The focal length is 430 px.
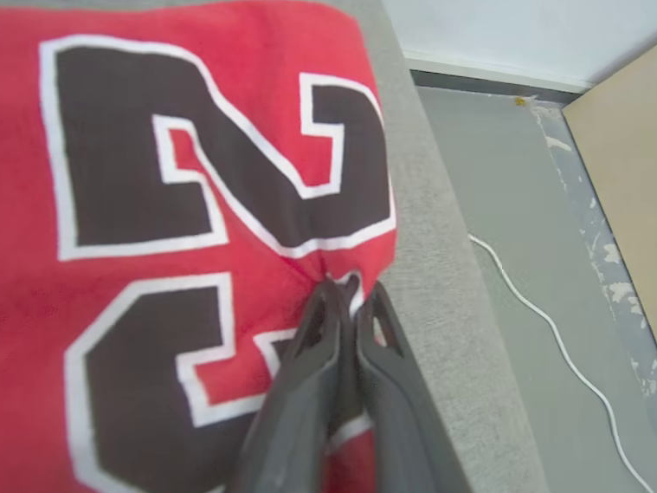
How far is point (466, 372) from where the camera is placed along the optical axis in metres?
0.167

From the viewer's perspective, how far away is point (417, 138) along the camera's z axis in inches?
7.88

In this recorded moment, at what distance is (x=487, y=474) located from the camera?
0.154 meters

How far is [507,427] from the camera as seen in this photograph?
167mm

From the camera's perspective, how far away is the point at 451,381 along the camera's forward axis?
161mm

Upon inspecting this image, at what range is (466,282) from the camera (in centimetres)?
18.4
